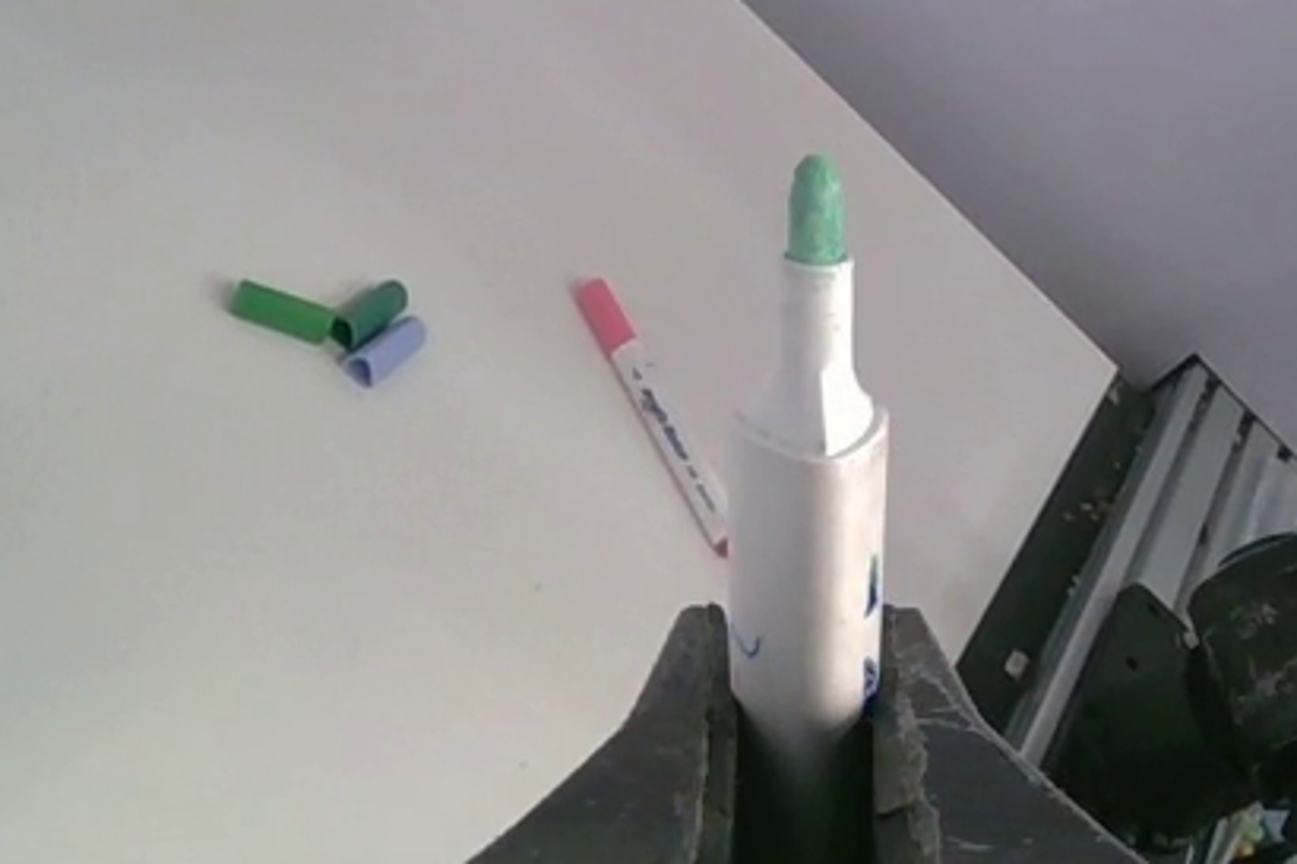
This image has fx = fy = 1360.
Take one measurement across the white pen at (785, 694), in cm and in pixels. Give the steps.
Actual size ≈ 1.1 cm
Endpoints: (736, 693), (869, 696)
Size in the image = √((869 − 736)² + (696 − 693)²) = 133 px
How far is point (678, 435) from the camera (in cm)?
51.0
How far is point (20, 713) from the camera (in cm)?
33.5
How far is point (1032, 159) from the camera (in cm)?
74.4
